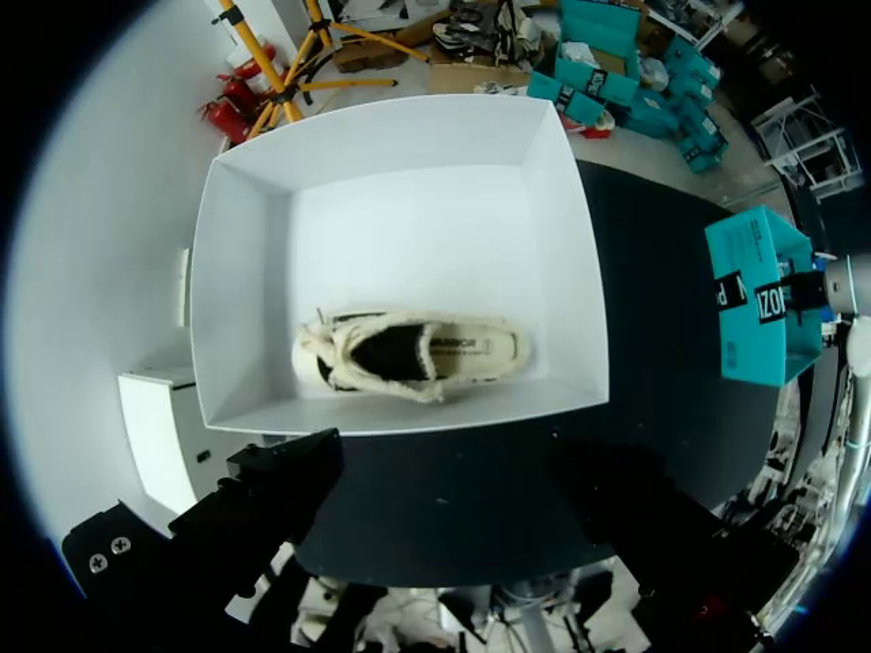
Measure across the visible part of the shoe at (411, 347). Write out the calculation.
Real span ≈ 7.4 cm
Edges: (409, 397), (413, 311)
Span in pixels = √((413 − 409)² + (397 − 311)²) = 86 px
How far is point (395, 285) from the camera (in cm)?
34.1
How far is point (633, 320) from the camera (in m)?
0.346
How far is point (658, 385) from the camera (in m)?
0.347
